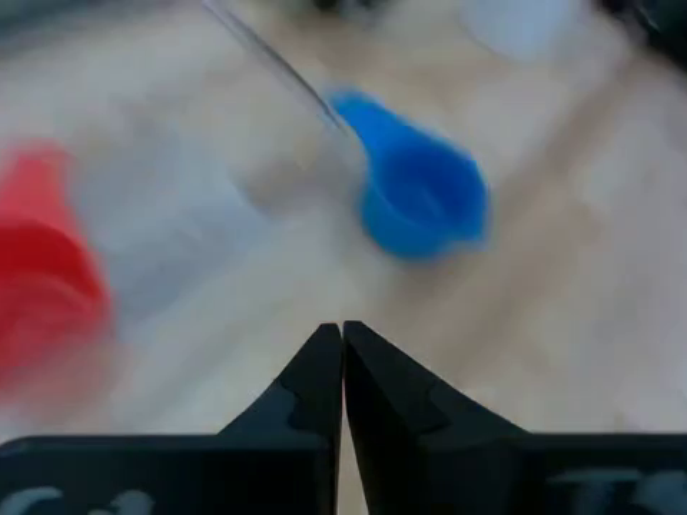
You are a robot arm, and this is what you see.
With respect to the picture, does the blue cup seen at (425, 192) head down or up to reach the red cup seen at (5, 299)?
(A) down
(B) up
(A)
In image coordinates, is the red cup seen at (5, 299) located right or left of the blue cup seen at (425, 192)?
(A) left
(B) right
(A)
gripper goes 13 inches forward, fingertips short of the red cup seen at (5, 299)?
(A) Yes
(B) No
(B)
